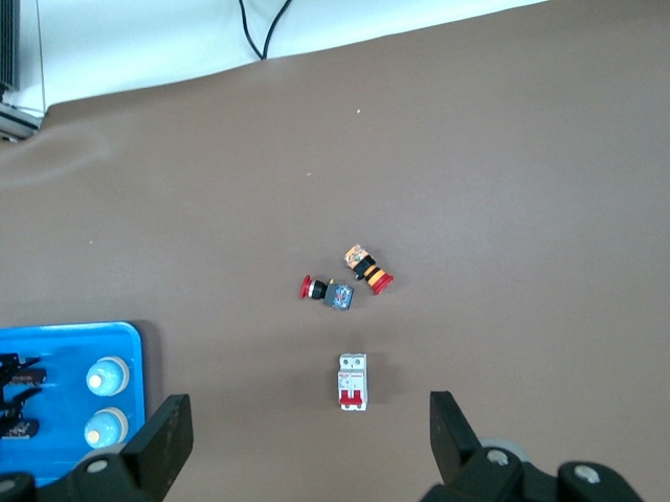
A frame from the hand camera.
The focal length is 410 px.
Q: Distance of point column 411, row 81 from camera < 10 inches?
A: nope
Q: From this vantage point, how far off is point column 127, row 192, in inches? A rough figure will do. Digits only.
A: 28
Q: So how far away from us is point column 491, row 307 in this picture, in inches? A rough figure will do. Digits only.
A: 24
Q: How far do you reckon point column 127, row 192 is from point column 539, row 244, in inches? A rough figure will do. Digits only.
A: 27
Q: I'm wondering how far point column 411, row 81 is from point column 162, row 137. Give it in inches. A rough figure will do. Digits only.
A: 17
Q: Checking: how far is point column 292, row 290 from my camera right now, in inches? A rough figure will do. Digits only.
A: 26
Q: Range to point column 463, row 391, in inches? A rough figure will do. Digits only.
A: 24
